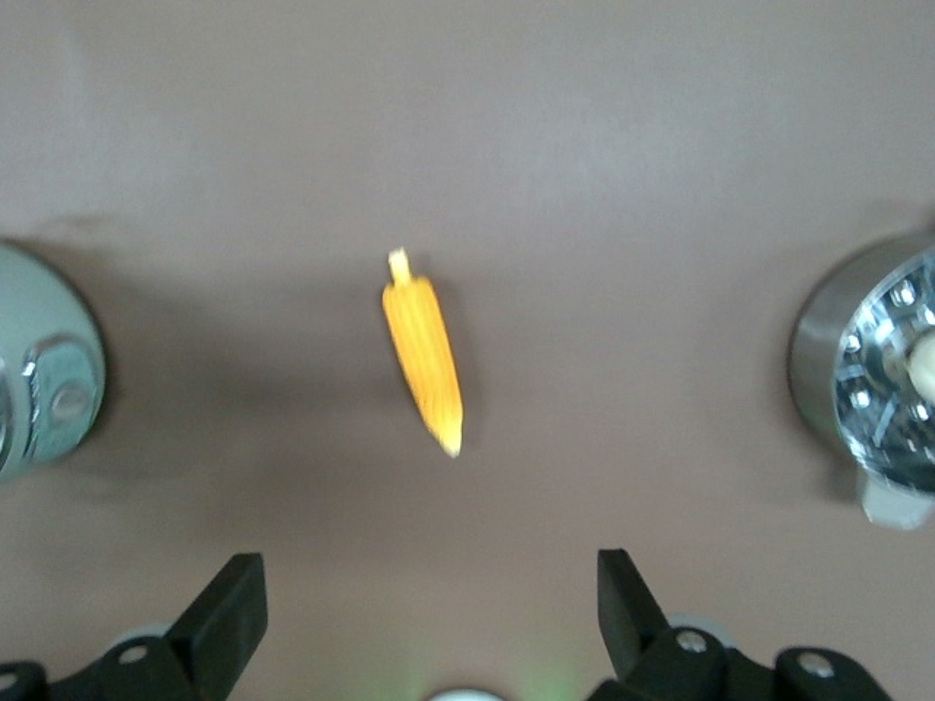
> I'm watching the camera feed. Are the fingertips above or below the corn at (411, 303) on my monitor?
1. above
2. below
2
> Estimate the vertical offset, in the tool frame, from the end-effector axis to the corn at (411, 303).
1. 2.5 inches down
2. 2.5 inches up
2
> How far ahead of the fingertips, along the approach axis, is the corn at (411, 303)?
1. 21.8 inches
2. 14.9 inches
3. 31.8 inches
2
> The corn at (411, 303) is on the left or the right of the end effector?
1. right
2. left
2
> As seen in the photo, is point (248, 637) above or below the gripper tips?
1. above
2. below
2
